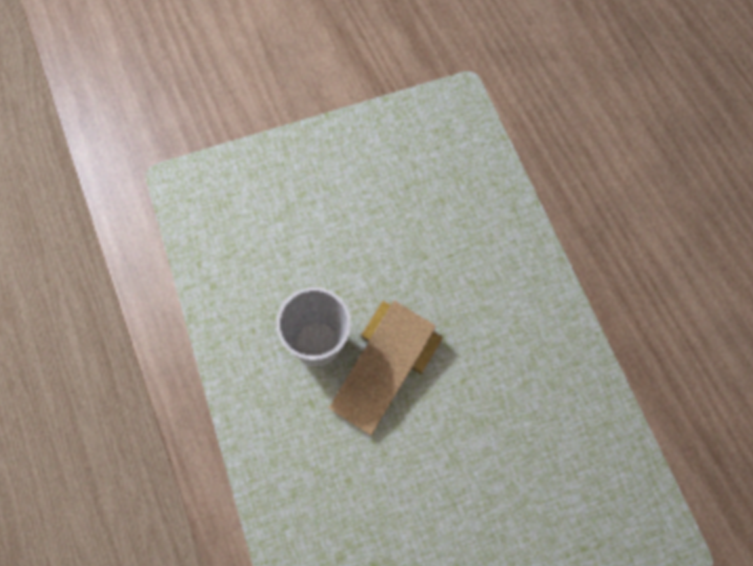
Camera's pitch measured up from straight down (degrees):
18
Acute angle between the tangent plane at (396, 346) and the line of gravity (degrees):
79
